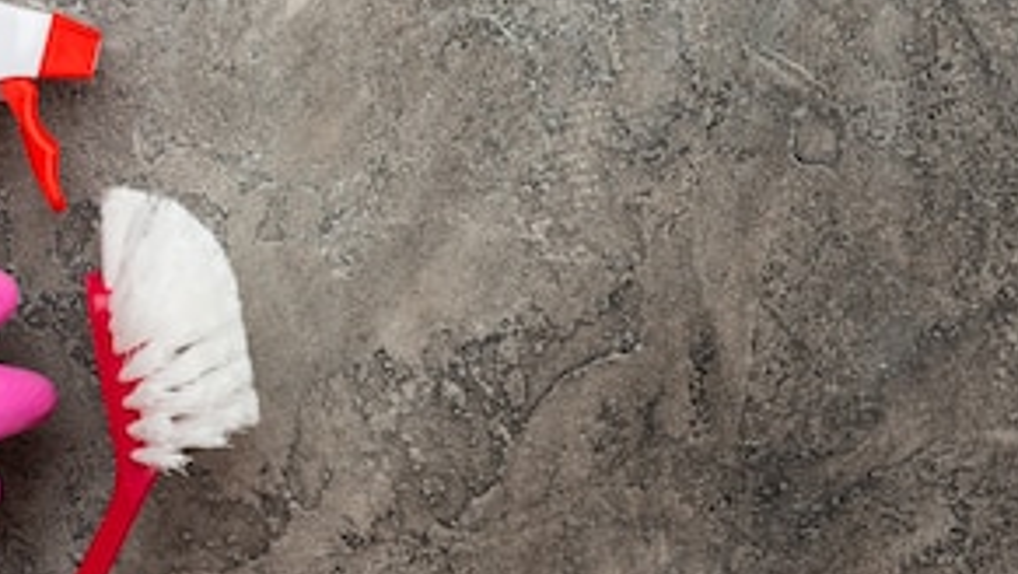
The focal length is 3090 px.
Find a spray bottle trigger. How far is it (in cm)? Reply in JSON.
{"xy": [36, 138], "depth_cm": 98.3}
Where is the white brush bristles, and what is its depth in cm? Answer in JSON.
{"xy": [173, 330], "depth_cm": 97.2}
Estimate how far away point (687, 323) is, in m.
1.031
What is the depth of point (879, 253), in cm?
102.8
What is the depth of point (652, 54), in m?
1.027
